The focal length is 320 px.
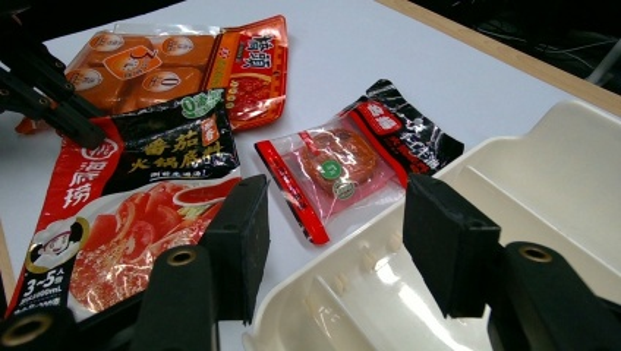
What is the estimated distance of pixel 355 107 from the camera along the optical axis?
0.304 metres

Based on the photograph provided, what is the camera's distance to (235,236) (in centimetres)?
6.8

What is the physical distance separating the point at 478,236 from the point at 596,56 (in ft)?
6.664

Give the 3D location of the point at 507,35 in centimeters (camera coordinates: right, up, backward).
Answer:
(102.8, 73.0, -164.5)

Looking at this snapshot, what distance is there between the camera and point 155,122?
0.289 meters

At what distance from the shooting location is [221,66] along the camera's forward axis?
14.02 inches

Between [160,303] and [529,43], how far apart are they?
1951mm

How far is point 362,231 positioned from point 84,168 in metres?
0.222

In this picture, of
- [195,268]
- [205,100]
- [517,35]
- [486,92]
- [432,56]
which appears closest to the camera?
[195,268]

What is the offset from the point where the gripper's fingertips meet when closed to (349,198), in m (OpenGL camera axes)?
(0.022, -0.011, -0.136)

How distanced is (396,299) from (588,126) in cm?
15.9

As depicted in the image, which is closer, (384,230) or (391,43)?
(384,230)

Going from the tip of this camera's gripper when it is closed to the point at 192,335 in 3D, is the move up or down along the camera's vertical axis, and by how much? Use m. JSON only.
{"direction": "down", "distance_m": 0.017}

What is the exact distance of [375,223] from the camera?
0.188 m

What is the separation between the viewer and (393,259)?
0.223 meters

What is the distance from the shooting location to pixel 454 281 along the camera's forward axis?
0.071 meters

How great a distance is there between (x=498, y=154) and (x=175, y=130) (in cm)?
26.6

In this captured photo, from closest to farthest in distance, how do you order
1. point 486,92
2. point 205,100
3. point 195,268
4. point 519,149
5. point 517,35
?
point 195,268, point 519,149, point 205,100, point 486,92, point 517,35

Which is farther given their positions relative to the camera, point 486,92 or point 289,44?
point 289,44

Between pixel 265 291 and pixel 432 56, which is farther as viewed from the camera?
pixel 432 56

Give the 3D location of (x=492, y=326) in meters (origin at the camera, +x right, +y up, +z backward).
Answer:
(0.039, -0.032, -0.067)

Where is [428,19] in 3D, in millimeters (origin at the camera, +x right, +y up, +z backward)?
(173, 228, -463)

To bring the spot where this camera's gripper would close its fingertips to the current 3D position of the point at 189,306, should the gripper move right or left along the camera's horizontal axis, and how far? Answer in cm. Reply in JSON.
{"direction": "left", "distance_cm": 2.9}

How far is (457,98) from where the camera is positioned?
337mm

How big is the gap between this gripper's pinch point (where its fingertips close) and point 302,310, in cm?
10.1

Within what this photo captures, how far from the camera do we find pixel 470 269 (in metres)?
0.070

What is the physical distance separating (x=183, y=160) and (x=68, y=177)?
84 millimetres
